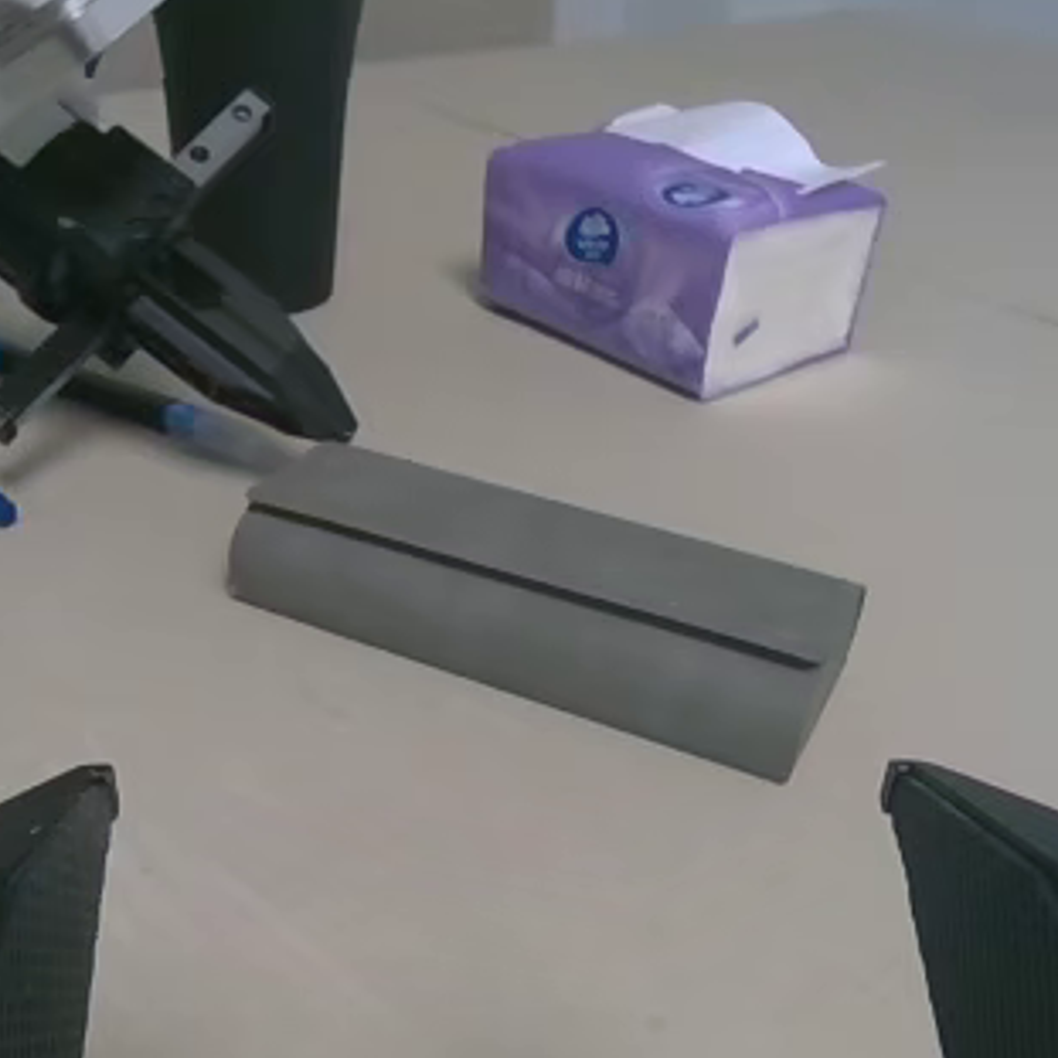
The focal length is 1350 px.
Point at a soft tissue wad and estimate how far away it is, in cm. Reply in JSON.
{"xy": [709, 273], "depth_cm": 46.8}
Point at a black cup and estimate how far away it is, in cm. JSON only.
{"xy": [263, 25], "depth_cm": 46.8}
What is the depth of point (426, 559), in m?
0.35
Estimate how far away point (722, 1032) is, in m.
0.26
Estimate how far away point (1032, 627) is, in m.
0.39
